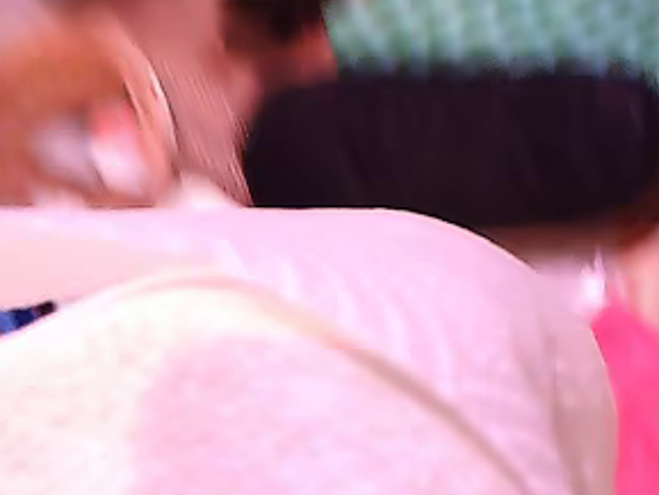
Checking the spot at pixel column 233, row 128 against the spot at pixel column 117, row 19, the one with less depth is the spot at pixel column 233, row 128.
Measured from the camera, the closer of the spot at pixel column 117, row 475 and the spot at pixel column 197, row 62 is the spot at pixel column 117, row 475.
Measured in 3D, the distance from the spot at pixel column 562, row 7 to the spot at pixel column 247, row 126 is 183 mm.
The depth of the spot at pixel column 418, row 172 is 529 mm.
